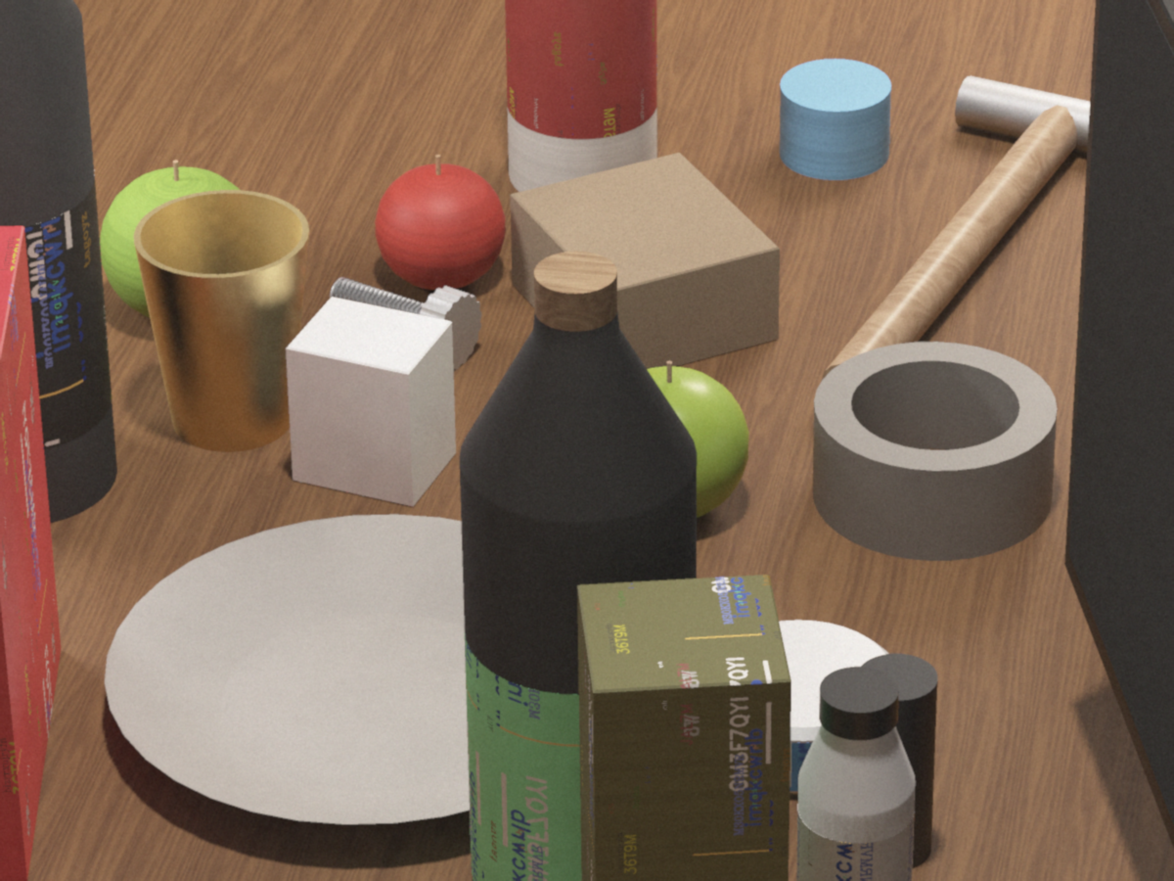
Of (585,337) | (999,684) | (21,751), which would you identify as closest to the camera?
(585,337)

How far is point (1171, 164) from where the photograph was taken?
167.5 centimetres

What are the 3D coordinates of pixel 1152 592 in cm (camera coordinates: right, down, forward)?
(21.6, 5.8, 175.9)

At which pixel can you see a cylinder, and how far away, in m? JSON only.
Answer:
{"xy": [835, 118], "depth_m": 2.335}

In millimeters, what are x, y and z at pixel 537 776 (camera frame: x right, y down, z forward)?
(-19, 127, 1738)

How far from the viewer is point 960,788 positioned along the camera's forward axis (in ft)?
6.299

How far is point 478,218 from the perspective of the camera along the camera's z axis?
2.234 metres

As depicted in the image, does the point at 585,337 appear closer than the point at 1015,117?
Yes

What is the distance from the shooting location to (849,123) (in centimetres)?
233.7

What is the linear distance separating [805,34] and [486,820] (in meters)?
0.821

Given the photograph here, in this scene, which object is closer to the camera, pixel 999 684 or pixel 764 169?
pixel 999 684

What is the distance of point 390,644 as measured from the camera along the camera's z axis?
78.92 inches

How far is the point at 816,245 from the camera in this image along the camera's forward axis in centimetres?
229.9

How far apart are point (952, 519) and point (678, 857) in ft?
1.490

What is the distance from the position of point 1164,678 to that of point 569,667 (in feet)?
0.754

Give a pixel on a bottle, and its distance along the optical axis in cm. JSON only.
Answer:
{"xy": [548, 529], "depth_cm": 167.6}

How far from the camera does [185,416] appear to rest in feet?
7.020

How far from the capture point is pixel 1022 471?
2.053m

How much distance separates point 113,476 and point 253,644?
15.5 cm
